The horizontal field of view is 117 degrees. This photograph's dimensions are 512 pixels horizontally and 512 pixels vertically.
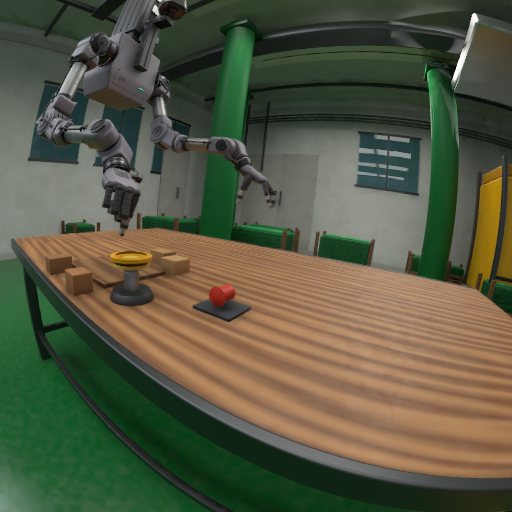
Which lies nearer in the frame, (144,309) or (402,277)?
(144,309)

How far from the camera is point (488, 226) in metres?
2.380

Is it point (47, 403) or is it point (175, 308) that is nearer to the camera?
point (175, 308)

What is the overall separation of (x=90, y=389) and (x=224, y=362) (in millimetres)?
1245

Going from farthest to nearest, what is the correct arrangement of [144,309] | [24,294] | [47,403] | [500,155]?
[500,155]
[24,294]
[47,403]
[144,309]

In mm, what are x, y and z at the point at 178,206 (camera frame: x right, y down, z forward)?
(-2044, -1306, 6330)

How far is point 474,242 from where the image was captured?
2871 mm

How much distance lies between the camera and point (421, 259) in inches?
130.82

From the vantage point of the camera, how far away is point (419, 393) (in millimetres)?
280

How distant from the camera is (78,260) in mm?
717

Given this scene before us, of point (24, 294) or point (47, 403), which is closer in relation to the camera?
point (47, 403)

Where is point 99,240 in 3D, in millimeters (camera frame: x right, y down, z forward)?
(-856, -85, 1190)

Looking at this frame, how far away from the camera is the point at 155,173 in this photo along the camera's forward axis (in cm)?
544.4

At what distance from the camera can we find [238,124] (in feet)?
10.036

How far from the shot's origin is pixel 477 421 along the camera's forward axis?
19.4 centimetres

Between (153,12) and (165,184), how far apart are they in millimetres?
5446

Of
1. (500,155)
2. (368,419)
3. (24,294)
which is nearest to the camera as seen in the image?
(368,419)

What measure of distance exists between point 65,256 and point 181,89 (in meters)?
6.597

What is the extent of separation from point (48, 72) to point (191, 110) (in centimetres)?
398.1

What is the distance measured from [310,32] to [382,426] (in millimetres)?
4242

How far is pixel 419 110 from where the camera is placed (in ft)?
14.636

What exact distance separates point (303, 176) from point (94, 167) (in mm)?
4890

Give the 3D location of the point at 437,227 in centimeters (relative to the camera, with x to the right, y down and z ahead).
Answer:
(267.5, -42.0, 301.9)
